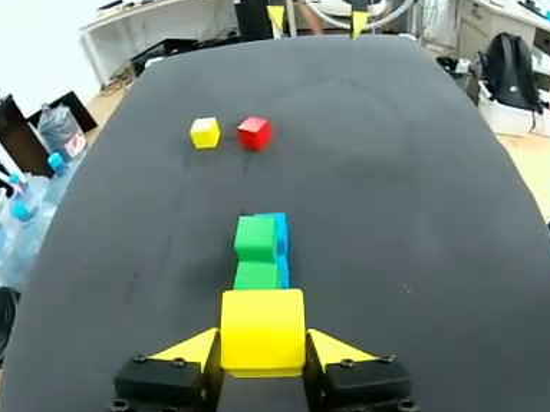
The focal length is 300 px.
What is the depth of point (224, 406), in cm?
21.2
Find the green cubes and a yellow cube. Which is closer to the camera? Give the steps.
Green cubes: pixel (254, 243), depth ≈ 23.6 cm
Yellow cube: pixel (260, 329), depth ≈ 10.3 cm
Compare the depths: 10.3 < 23.6
Answer: yellow cube
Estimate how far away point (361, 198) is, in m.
0.32
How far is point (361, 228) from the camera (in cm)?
29.7
